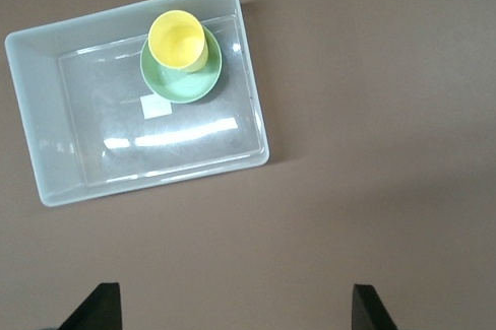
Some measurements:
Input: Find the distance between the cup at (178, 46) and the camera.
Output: 20.6 in.
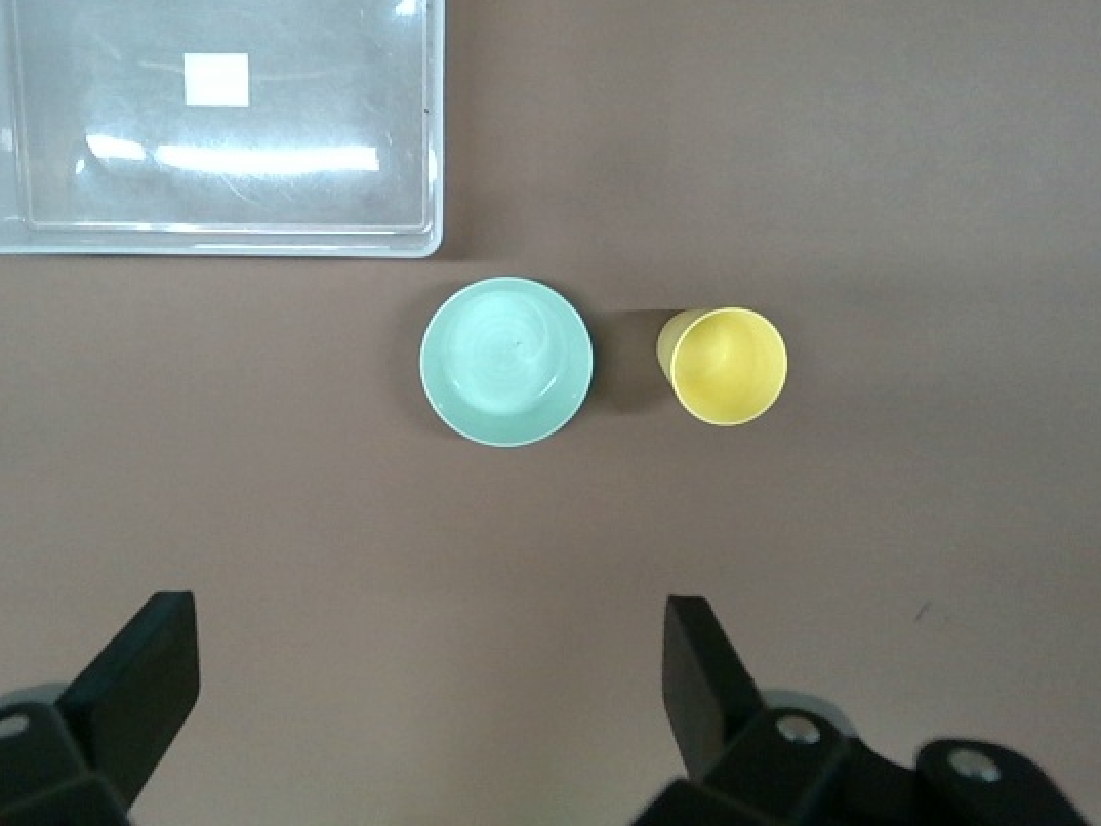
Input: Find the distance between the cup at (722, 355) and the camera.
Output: 22.5 in.
